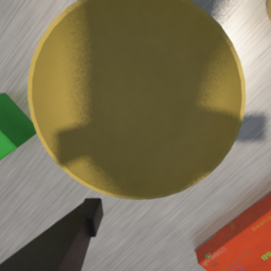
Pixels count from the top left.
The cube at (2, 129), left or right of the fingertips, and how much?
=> 14.8 centimetres left
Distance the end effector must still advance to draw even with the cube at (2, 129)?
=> 8.3 centimetres
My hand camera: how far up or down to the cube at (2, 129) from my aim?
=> 0.9 centimetres up
